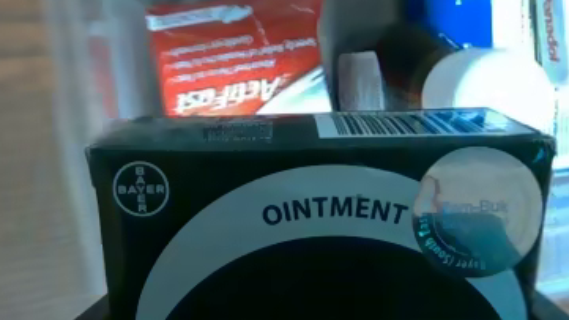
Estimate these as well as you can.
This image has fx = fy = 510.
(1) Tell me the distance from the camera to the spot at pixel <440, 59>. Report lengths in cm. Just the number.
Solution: 14
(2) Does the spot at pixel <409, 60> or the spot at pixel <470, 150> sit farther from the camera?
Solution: spot at pixel <409, 60>
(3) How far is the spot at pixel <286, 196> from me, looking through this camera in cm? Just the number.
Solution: 7
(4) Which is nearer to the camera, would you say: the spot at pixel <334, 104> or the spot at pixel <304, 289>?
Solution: spot at pixel <304, 289>
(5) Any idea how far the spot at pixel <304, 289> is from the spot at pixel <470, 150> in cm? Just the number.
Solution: 3
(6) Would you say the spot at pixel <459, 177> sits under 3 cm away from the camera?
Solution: no
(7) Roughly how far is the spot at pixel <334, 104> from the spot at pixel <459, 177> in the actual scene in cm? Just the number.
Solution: 15
